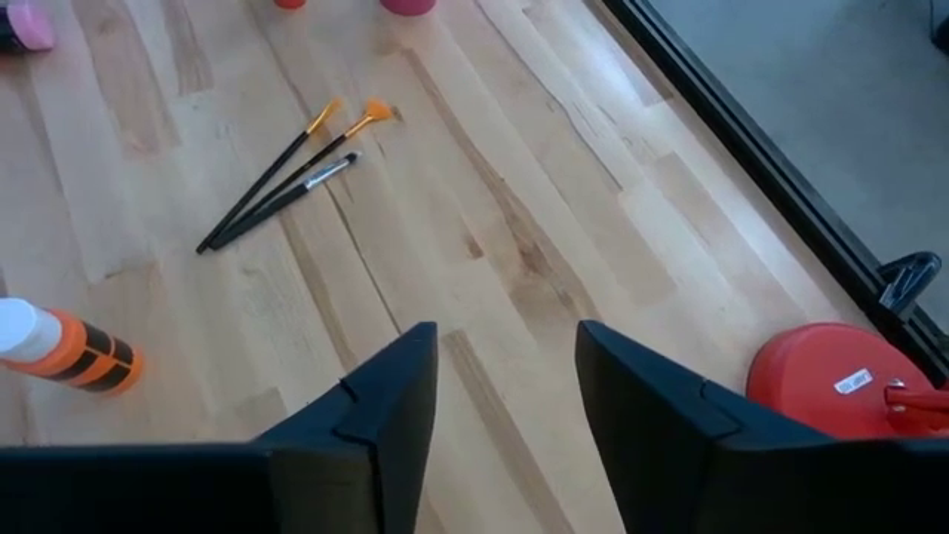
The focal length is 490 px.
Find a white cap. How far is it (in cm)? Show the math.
Pixel: (31, 328)
Endpoints: (31, 304), (31, 362)
Size in the image = 362 - 304 = 58 px
Real size ≈ 2.9 cm
Depth = focal length × real size / size in the image = 490 × 2.9 / 58 = 24.5 cm
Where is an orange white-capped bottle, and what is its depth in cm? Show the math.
Pixel: (57, 349)
Endpoints: (58, 379), (75, 318)
Size in the image = √((75 - 58)² + (379 - 318)²) = 63 px
Real size ≈ 3.4 cm
Depth = focal length × real size / size in the image = 490 × 3.4 / 63 = 26.4 cm
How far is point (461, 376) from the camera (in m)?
0.34
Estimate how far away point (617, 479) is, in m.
0.09
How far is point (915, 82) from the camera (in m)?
1.91
